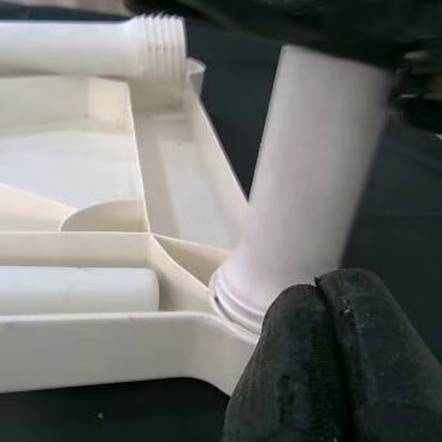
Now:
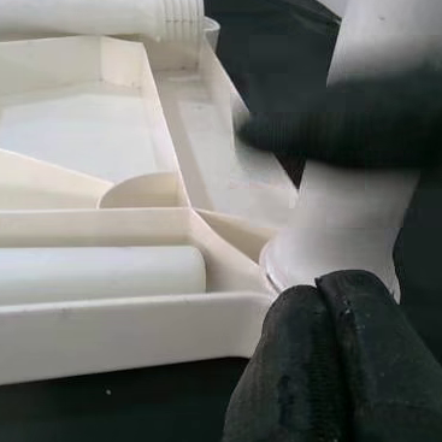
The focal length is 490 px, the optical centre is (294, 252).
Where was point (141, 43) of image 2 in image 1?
[125, 84]
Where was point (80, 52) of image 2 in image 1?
[66, 90]
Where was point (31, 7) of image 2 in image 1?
[22, 48]
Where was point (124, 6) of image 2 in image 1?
[110, 49]
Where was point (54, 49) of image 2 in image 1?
[42, 87]
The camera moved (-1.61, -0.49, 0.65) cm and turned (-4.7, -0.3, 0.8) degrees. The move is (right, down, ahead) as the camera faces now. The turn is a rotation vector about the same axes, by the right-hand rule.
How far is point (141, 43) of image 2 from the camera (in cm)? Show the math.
In image 1: (125, 84)
Lens distortion: small
Without the rotation = (125, 84) rotated by (4.7, 0.3, -0.8) degrees = (120, 41)
Disparity in x = 120 - 141 = -21 px
Pixels from centre = 120 - 294 = -174 px
Depth = (focal length × move right - pixels from centre × move ahead) / disparity = (490 × (-1.61) - (-174) × 0.65) / (-21) = (-788.9 - (-113.1)) / (-21) = -675.8 / (-21) = 32.2 cm
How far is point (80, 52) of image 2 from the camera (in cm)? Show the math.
In image 1: (66, 90)
Lens distortion: small
Without the rotation = (66, 90) rotated by (4.7, 0.3, -0.8) degrees = (60, 48)
Disparity in x = 60 - 80 = -20 px
Pixels from centre = 60 - 294 = -234 px
Depth = (focal length × move right - pixels from centre × move ahead) / disparity = (490 × (-1.61) - (-234) × 0.65) / (-20) = (-788.9 - (-152.1)) / (-20) = -636.8 / (-20) = 31.8 cm
